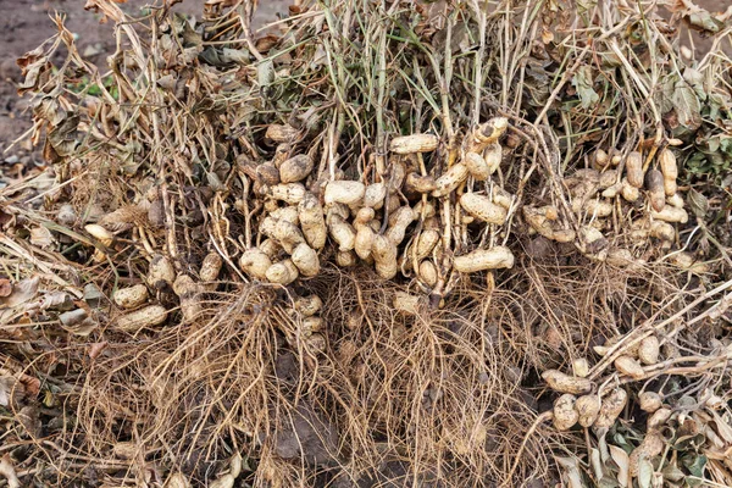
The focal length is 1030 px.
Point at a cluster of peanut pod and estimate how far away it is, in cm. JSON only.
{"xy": [381, 210], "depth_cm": 72.2}
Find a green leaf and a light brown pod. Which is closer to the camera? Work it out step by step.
Green leaf: pixel (687, 106), depth ≈ 77.9 cm
Light brown pod: pixel (484, 260), depth ≈ 69.5 cm
Depths: 69.5 < 77.9
Closer to the camera: light brown pod
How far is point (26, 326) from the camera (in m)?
0.724
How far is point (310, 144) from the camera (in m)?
0.750
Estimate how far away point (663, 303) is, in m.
0.750
